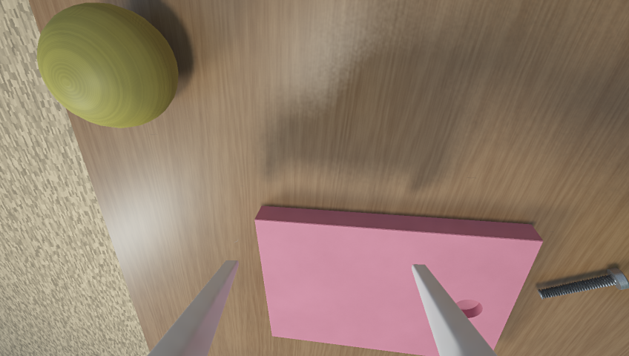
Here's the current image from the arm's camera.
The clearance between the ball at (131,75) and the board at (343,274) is 9.8 cm.
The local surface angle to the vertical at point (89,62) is 65°.
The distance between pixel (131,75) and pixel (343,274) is 20.0 cm.
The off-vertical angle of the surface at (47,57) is 67°.
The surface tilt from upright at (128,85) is 40°.
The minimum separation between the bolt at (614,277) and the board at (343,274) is 2.0 cm.
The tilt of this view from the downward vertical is 31°.
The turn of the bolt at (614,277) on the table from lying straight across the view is 30°.
